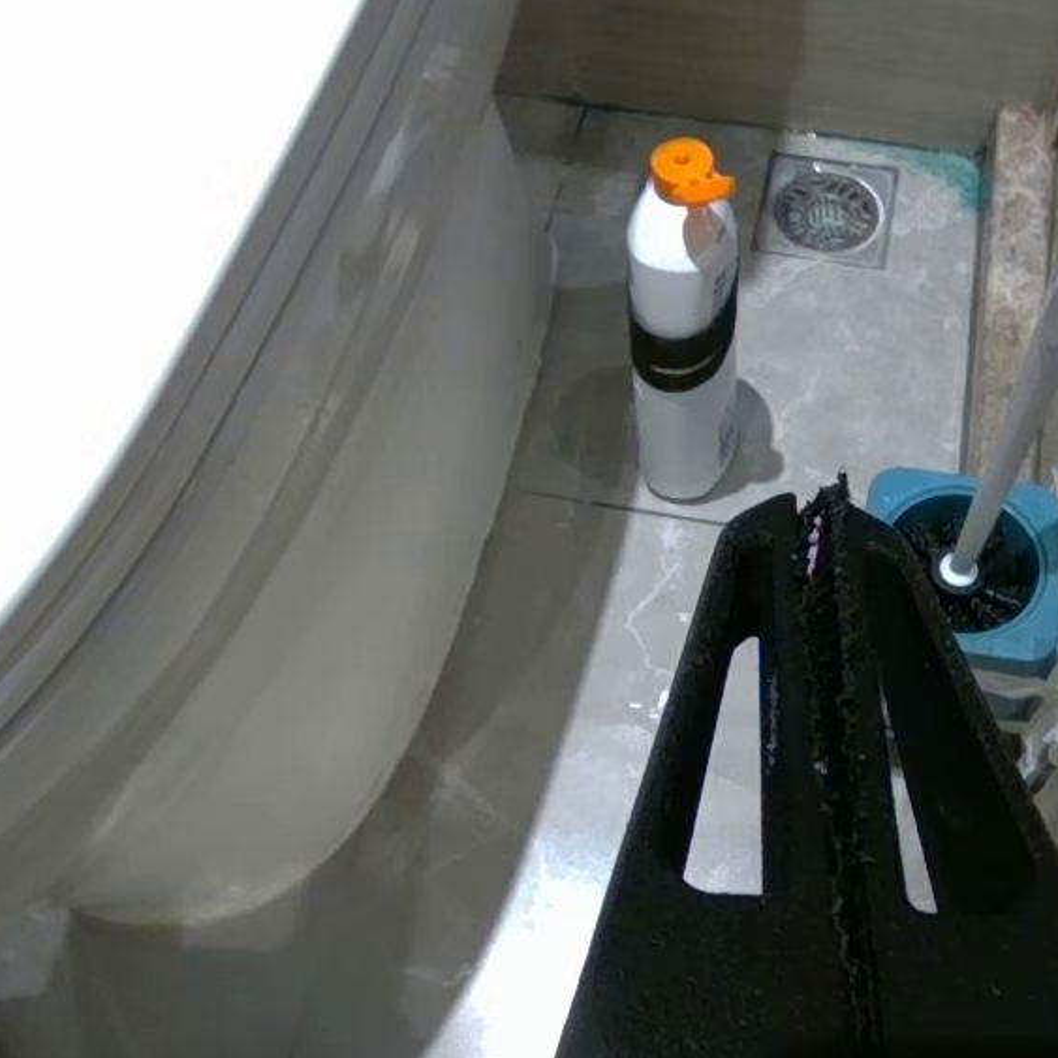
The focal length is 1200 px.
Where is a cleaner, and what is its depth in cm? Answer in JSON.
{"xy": [683, 333], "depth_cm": 64.3}
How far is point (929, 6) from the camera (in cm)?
81.4
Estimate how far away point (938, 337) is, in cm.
85.3
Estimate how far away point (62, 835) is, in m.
0.384
